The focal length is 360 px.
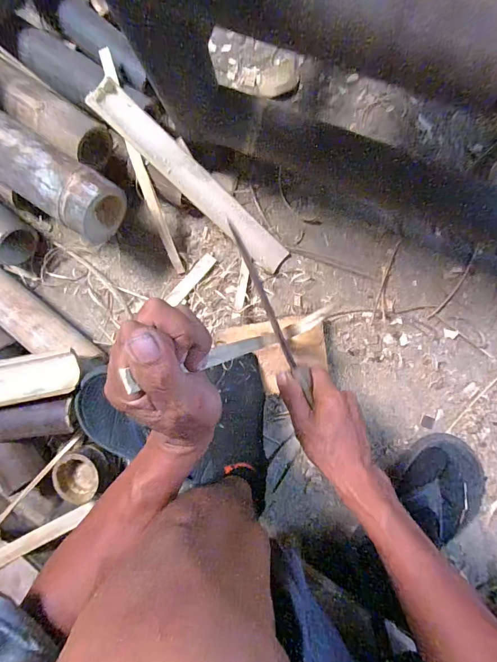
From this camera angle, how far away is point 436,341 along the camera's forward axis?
0.547 m

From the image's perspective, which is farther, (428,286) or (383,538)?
(428,286)

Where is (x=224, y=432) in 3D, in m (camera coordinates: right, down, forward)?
(-0.034, 0.143, 0.499)

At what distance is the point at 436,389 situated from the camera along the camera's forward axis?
21.65 inches

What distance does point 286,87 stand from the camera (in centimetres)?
56.9

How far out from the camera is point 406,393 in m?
0.556

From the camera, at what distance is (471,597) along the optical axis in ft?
0.997

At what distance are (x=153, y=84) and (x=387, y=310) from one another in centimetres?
47.7

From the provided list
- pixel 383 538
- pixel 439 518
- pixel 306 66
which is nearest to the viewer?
pixel 383 538

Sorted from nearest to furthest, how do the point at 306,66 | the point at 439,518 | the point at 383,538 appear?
the point at 383,538
the point at 439,518
the point at 306,66

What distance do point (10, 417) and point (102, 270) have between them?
0.267m

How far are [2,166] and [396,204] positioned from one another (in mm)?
567

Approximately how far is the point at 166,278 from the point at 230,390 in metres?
0.227

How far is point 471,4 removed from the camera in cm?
47.1

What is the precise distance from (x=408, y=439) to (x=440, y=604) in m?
0.275

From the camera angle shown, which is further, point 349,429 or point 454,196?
point 454,196

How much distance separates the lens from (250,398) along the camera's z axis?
1.712 feet

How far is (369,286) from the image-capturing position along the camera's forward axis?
0.564m

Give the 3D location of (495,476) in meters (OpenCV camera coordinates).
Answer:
(0.372, 0.219, 0.536)

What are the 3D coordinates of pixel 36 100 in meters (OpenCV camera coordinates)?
(-0.297, -0.323, 0.498)

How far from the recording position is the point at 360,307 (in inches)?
22.24

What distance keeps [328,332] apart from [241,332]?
5.62 inches

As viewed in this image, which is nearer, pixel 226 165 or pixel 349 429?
pixel 349 429
